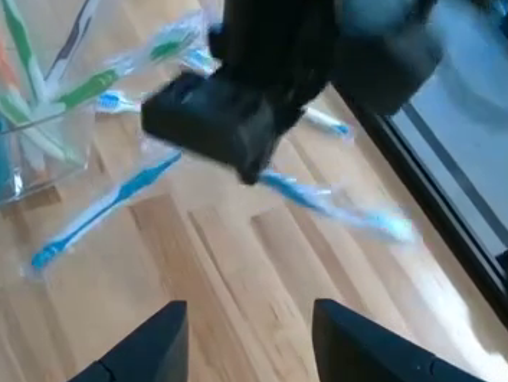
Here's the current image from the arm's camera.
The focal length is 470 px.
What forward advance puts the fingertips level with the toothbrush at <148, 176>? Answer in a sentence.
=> The along-axis distance from the fingertips to the toothbrush at <148, 176> works out to 28.3 centimeters.
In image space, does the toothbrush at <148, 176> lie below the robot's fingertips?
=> No.
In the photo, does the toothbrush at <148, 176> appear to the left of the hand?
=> yes
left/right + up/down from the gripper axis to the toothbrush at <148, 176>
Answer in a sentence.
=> Move the gripper 6.4 centimeters to the left and 3.3 centimeters down.
